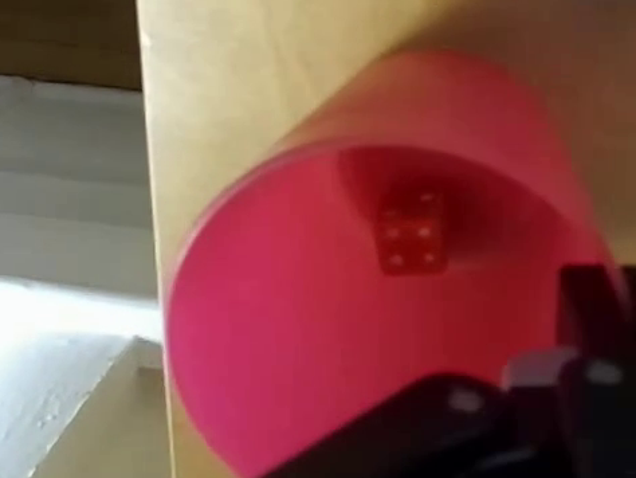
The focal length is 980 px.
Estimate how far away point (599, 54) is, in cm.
21.9
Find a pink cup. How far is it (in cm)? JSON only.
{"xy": [305, 330], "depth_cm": 21.0}
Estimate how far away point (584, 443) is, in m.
0.107
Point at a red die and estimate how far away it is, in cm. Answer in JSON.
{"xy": [412, 210], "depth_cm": 23.0}
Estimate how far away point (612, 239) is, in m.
0.239
